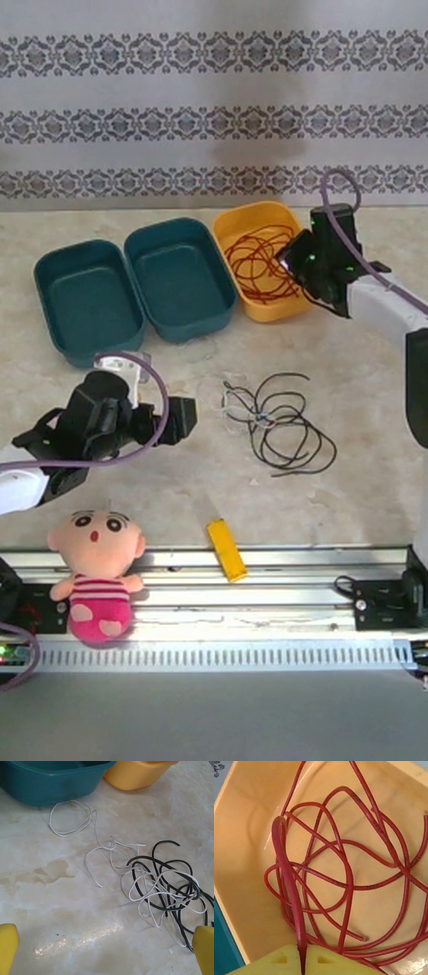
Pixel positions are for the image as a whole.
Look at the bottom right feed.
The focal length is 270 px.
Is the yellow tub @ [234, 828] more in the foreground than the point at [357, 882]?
No.
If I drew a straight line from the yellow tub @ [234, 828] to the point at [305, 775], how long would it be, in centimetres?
8.3
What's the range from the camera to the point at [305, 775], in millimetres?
245
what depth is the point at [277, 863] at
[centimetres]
25.8
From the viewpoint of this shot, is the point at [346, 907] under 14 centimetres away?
No.
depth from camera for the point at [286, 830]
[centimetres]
26.0
